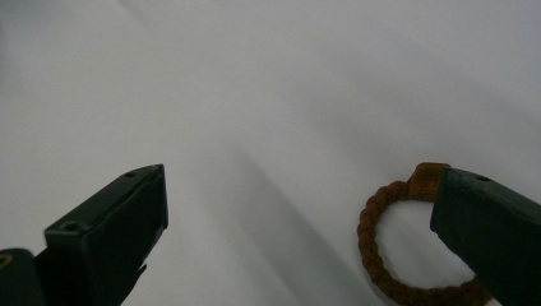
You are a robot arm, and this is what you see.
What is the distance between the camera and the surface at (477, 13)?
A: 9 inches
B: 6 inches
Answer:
B
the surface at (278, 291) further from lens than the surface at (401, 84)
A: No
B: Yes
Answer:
A
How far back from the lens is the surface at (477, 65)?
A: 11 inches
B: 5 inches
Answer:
B
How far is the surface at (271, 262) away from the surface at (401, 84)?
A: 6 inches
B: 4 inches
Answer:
B
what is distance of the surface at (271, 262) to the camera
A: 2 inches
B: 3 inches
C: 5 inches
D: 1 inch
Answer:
C
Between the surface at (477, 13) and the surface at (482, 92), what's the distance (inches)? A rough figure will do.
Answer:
2 inches
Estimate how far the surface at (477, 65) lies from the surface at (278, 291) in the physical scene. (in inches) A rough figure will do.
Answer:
5 inches
